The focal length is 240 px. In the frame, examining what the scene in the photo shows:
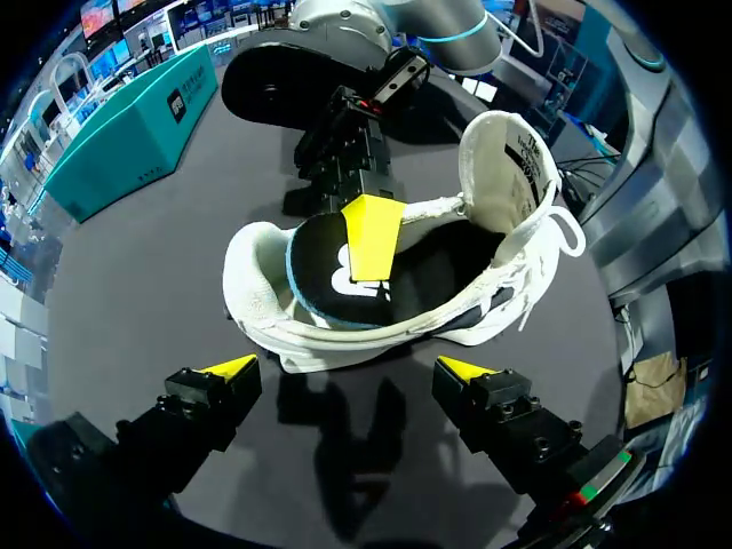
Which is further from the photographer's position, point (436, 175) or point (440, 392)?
point (436, 175)

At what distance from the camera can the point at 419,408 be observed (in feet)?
0.560

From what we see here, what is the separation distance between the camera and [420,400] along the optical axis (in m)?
0.174

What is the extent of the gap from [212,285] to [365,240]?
6.84 inches

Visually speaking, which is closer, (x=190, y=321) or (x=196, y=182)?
(x=190, y=321)

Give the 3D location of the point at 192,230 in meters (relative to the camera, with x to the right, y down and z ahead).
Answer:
(-0.188, -0.049, 0.225)

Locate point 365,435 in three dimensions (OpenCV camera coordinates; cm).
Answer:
(0.5, 12.7, 16.1)

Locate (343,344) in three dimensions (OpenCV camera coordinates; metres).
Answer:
(-0.007, 0.034, 0.112)

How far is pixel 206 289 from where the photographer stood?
0.656ft

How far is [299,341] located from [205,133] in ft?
1.348

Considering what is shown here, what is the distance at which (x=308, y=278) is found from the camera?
109mm

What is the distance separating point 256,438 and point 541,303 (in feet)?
1.017

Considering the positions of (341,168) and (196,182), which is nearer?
(341,168)

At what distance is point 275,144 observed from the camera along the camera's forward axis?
0.284 m

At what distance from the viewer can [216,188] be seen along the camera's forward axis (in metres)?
0.251

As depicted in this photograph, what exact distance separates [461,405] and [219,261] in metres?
0.232

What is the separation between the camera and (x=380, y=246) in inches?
4.39

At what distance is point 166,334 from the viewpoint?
17.8 cm

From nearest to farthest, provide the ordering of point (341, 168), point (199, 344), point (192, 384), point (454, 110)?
point (192, 384) → point (341, 168) → point (199, 344) → point (454, 110)

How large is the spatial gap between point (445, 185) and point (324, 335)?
23.9cm

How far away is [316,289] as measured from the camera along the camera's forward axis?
109 mm

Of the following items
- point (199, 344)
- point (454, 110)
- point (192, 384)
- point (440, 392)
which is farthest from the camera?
point (454, 110)
